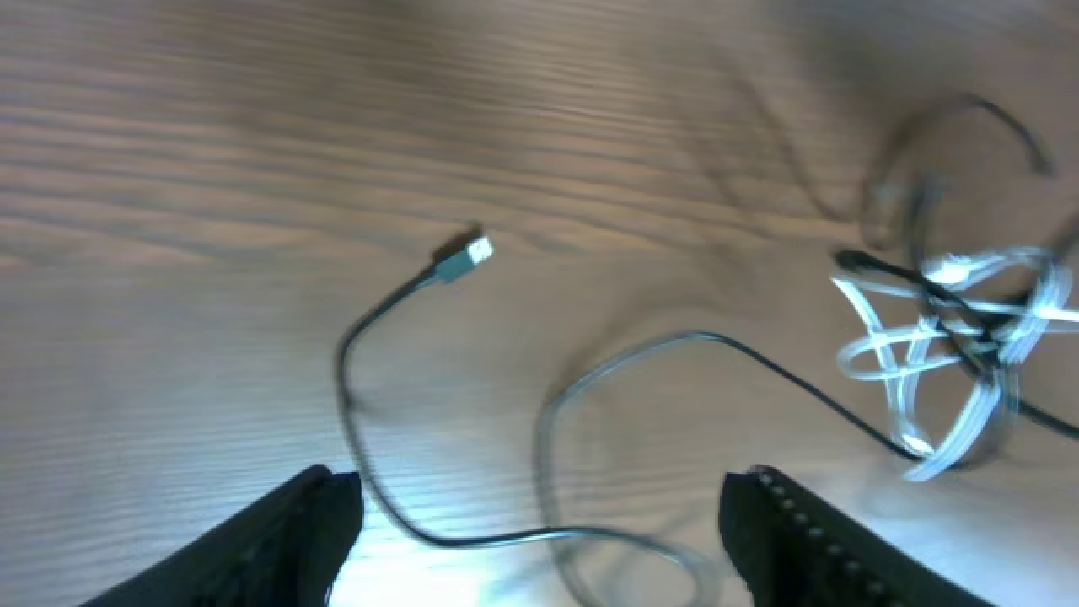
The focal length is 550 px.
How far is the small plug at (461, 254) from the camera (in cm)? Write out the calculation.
Actual size ≈ 3.7 cm
Opposite edges: (435, 273), (486, 238)
Apparent size = √((486 - 435)² + (273 - 238)²) = 62 px
Depth = focal length · actual size / apparent size = 550 · 3.7 / 62 = 32.8 cm
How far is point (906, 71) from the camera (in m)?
0.47
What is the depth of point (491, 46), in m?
0.33
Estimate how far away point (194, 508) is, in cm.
26.8
